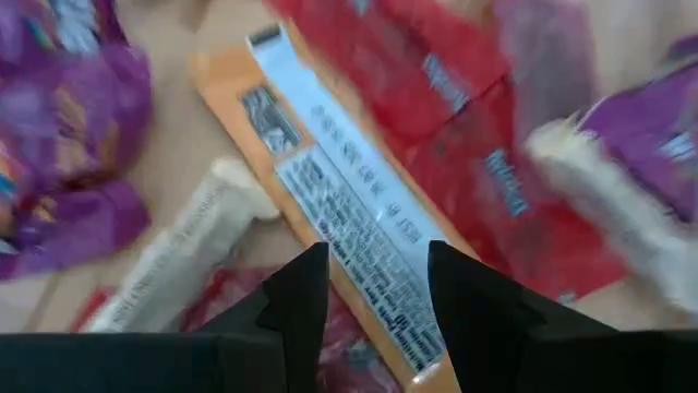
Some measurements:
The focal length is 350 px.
As far as I can tell, pixel [227, 50] is 0.134 meters from the camera.
Along the camera's viewing axis, pixel [390, 272] is 0.113 meters out.
A straight line from pixel [46, 282] to pixel [35, 56] would be 0.066 meters long.
As the crow flies, pixel [256, 36] to pixel [390, 272] is 0.103 meters.
Pixel [256, 36] lies at roughly 0.138 meters from the camera.
In this image, the depth of pixel [35, 56] is roughly 0.100 meters.
